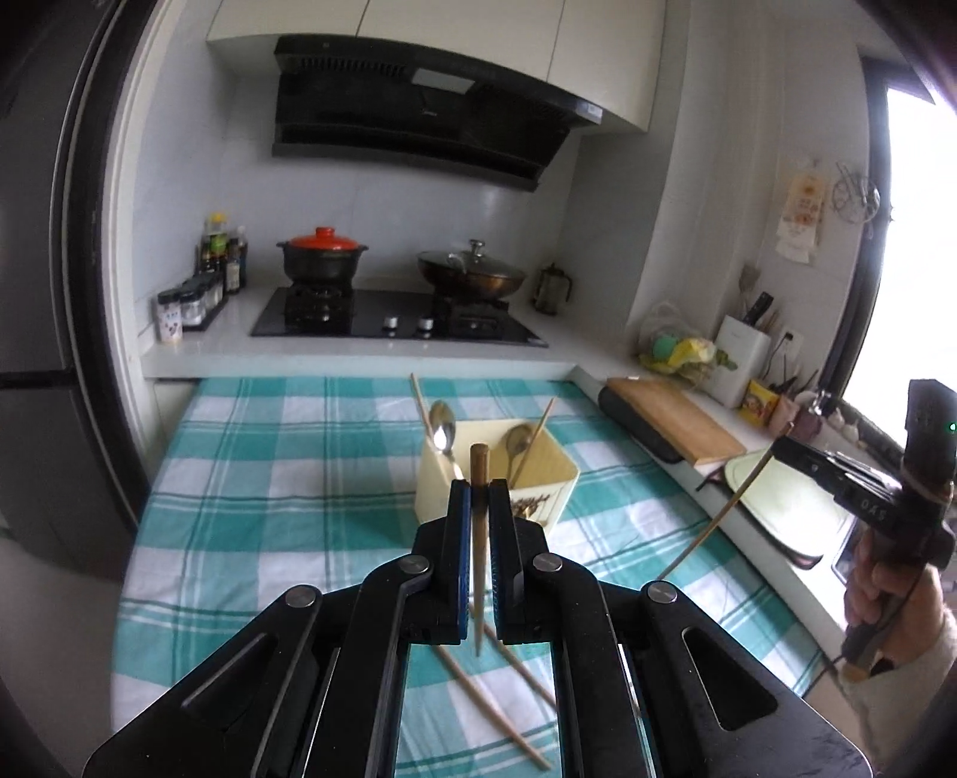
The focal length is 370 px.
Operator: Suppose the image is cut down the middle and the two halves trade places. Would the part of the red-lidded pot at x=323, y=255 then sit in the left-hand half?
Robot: no
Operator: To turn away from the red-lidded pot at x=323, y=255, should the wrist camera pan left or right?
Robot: right
